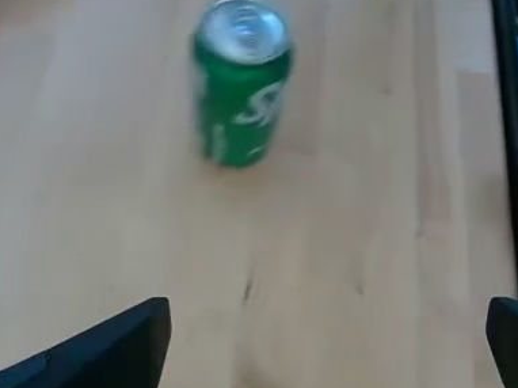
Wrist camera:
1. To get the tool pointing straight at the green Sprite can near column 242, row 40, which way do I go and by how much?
Left by 3.6 cm; up by 7.9 cm
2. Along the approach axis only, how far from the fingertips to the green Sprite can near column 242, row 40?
19.4 cm
